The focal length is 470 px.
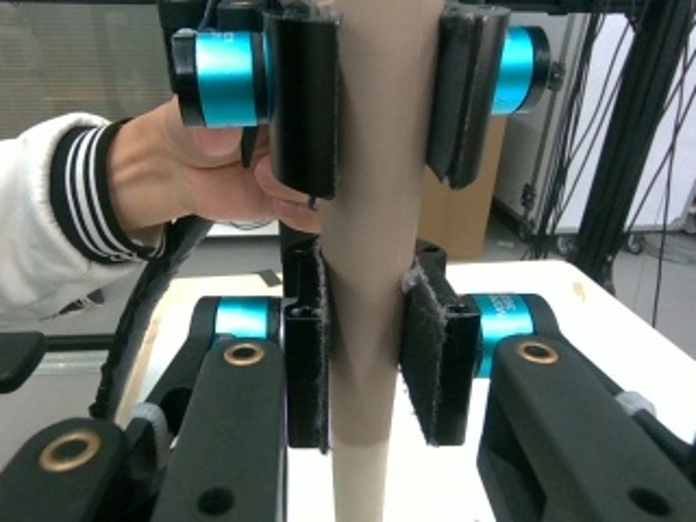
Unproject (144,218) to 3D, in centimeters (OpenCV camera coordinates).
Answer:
(-10.3, -2.2, 23.2)

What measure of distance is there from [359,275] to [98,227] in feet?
0.628

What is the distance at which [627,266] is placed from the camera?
212.8 cm

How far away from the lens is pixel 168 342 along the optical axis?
0.488 m

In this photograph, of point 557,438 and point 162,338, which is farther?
point 162,338

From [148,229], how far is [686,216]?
9.102ft

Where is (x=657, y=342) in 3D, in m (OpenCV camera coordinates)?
(0.334, 0.088, 0.537)

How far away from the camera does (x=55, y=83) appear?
2138 mm

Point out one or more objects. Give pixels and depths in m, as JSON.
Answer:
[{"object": "spoon shaft", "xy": [370, 251], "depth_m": 0.087}]

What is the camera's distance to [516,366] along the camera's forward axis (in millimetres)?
68

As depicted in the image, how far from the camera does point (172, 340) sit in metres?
0.494

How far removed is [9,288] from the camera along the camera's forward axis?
0.831 ft

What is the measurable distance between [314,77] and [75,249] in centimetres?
22.5

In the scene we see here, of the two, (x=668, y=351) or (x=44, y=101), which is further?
(x=44, y=101)

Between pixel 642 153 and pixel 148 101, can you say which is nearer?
pixel 642 153

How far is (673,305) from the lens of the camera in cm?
187.8

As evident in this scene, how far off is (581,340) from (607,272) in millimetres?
1035

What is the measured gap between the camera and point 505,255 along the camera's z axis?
2.120 metres
